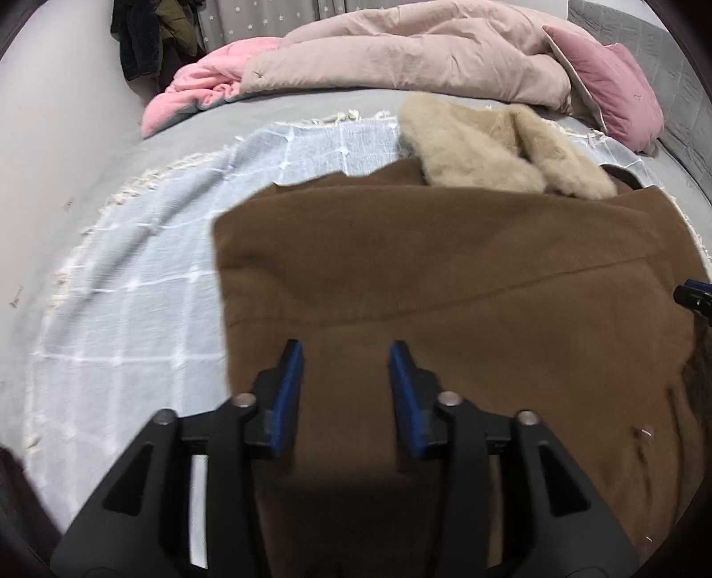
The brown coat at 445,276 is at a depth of 138 mm.
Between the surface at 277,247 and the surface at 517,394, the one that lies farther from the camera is the surface at 277,247.
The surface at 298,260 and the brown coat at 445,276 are 78 mm apart.
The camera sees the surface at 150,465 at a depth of 44 mm.
